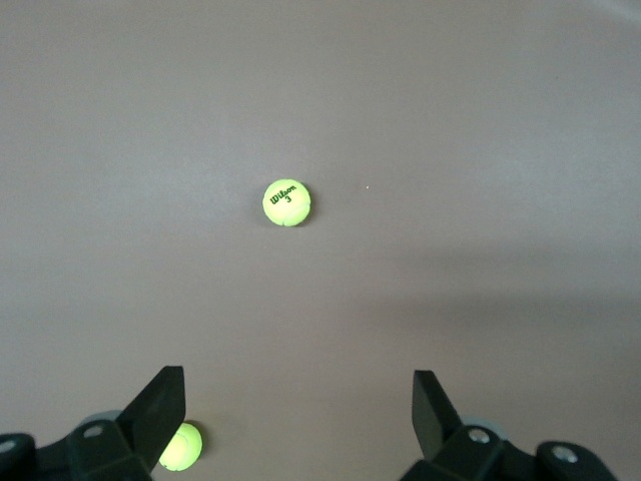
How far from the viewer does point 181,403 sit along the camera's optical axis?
0.15m

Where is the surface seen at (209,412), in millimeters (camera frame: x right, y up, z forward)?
(-188, -276, 637)

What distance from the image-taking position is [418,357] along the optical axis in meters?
0.62

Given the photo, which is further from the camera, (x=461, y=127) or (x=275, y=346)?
(x=275, y=346)

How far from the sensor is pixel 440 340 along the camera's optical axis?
2.011 feet

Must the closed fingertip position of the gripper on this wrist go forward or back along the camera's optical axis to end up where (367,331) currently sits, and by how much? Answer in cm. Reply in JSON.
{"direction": "forward", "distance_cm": 45.2}

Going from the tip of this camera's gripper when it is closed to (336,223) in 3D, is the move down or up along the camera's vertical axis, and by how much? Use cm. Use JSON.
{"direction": "up", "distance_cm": 9.4}

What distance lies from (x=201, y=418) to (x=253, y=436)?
0.09m

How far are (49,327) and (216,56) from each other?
513 millimetres

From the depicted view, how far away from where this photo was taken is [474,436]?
4.11 inches

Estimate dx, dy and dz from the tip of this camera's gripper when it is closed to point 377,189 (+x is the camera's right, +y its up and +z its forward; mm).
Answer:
(92, 146, 431)

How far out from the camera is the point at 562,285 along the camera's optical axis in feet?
1.97

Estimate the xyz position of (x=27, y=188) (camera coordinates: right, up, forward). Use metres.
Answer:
(-0.472, 0.089, 0.613)

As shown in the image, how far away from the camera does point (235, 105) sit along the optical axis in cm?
59.2

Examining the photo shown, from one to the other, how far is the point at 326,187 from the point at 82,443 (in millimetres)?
522

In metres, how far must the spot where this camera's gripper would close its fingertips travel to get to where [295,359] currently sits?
0.48

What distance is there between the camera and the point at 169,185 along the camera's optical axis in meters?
0.61

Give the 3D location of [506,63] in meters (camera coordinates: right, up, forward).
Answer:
(0.272, 0.269, 0.572)

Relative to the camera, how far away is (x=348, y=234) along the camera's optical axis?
60.3 cm

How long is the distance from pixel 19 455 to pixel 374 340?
21.79 inches

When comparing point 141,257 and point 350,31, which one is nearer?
point 350,31

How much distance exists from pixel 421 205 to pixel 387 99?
16.8 cm

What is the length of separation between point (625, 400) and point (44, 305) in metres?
0.95

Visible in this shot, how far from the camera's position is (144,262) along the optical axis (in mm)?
618
